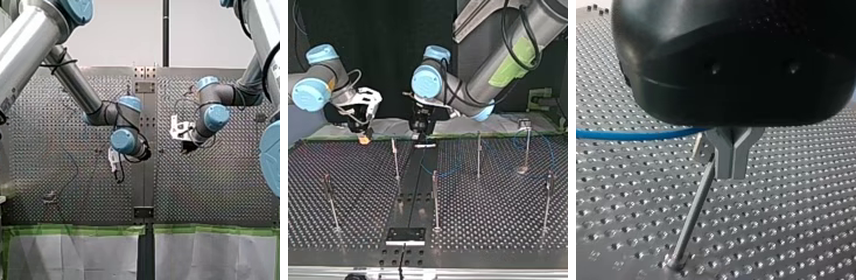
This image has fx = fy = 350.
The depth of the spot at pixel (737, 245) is 0.328 m.
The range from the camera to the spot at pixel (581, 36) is 0.655 m.
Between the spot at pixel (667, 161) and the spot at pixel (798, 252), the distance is 0.172 m.
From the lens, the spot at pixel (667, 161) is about 0.408 m away.
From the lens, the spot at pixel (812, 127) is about 0.630 m away.
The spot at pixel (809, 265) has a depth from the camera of 0.337 m.
